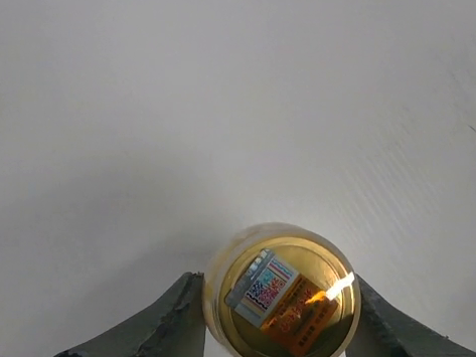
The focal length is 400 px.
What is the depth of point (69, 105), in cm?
21.9
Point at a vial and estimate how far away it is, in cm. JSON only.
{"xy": [283, 295], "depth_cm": 9.9}
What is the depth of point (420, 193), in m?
0.272
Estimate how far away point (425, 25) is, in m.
0.285
